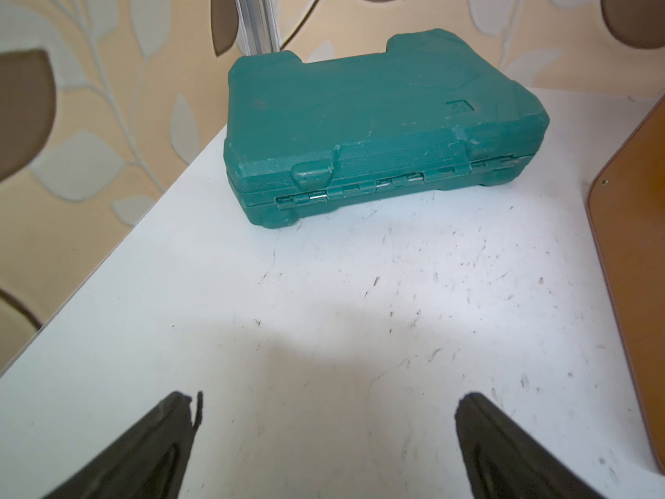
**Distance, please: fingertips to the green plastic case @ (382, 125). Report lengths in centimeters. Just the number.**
17.5

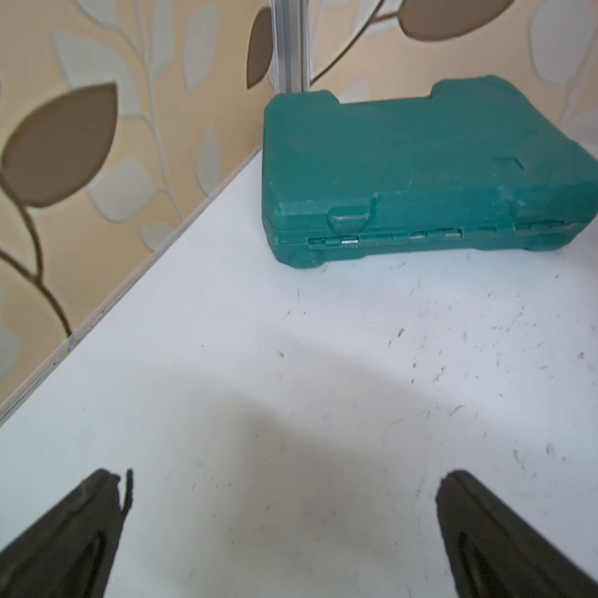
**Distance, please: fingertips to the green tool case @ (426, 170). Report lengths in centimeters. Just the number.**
22.7

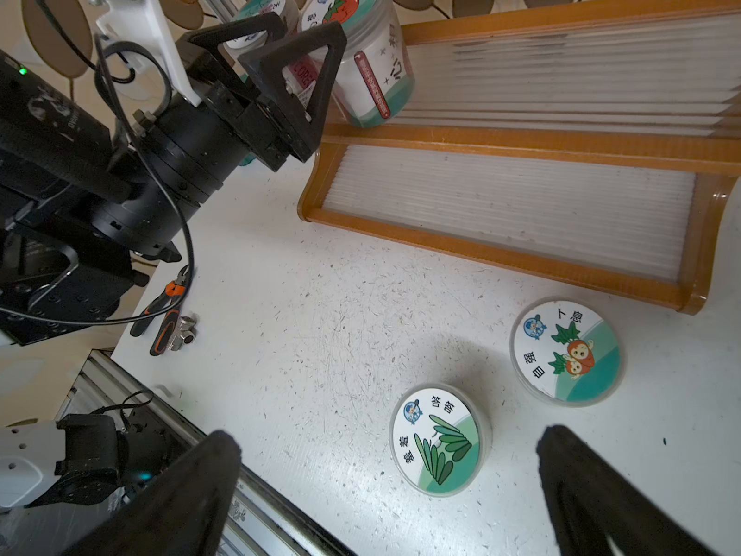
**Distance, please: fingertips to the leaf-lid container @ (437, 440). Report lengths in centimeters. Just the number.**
19.5

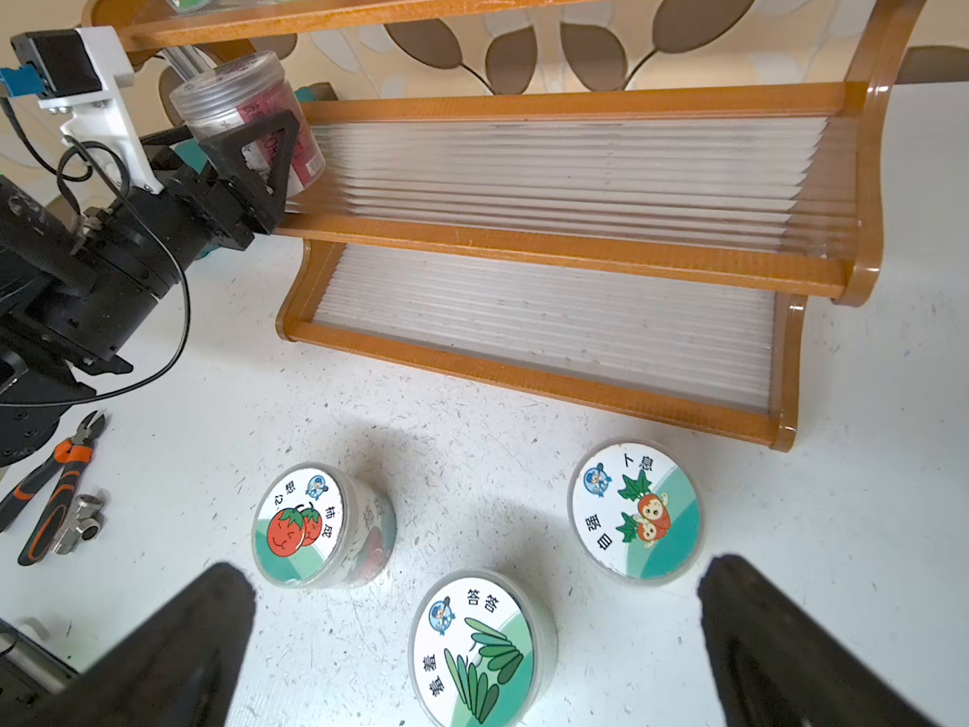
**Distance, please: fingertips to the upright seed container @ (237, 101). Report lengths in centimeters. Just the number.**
36.0

